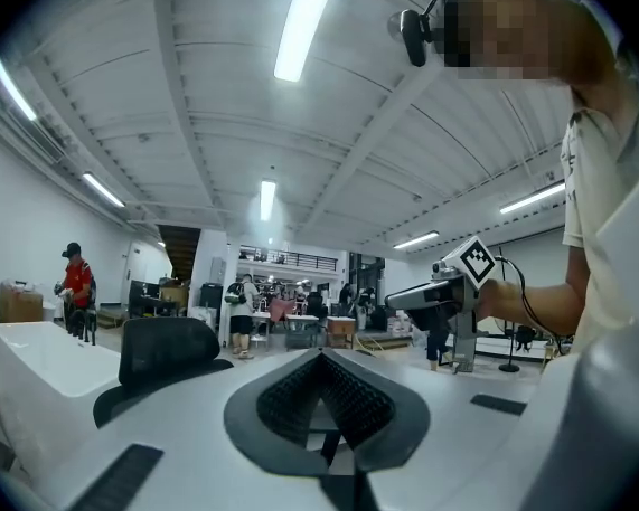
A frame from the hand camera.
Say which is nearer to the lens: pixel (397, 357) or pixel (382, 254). Pixel (397, 357) is nearer the lens.
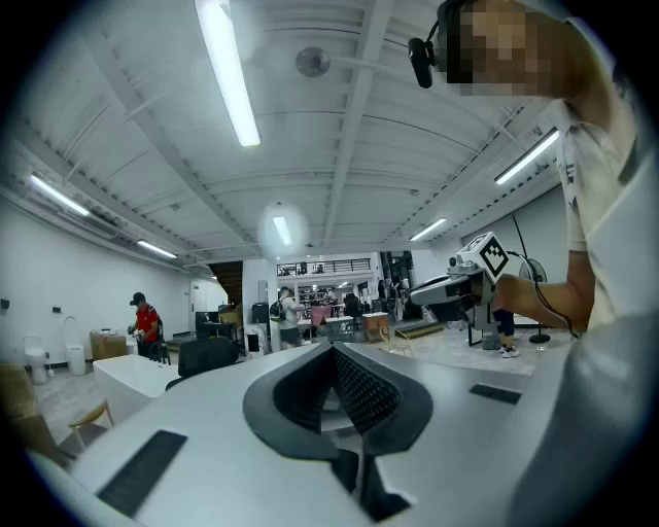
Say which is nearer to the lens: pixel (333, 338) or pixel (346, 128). Pixel (346, 128) is nearer the lens.
